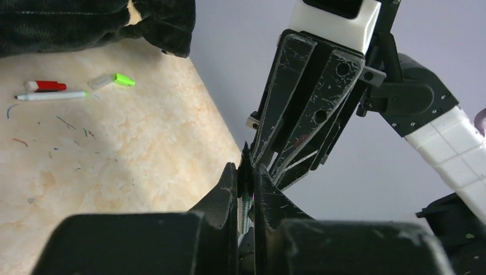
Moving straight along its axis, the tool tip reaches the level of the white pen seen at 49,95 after 15 cm.
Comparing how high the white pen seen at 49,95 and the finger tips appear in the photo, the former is higher.
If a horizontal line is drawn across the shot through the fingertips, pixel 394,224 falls below it.
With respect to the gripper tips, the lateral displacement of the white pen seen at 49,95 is 24 cm left.
